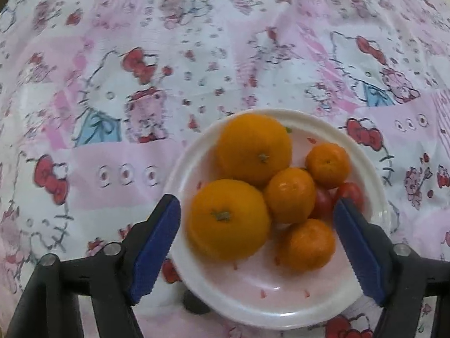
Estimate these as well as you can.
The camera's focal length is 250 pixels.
### What's the mandarin at (229, 218)'s width?
roughly 0.061 metres

### Checking: how far is the shallow white plastic plate at (251, 291) from the mandarin at (229, 218)?
roughly 0.072 metres

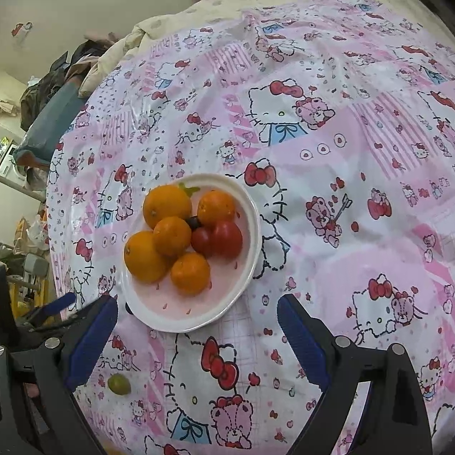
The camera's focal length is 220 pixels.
### What's the red tomato at (226, 236)'s width?
roughly 0.031 metres

